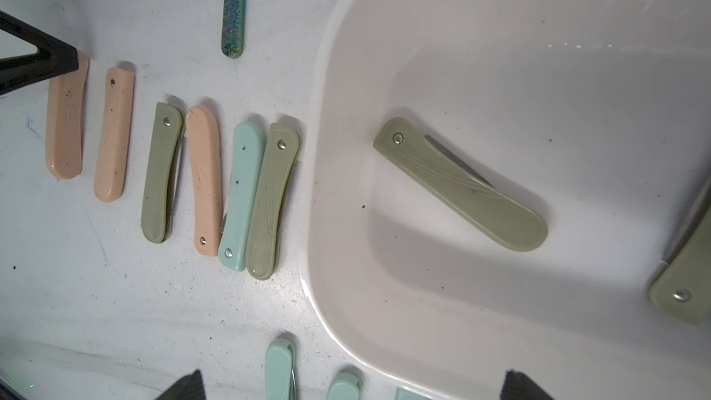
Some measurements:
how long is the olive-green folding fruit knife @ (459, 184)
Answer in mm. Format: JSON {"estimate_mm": 104}
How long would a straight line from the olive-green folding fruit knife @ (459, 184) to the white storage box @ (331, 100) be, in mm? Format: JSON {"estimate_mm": 83}
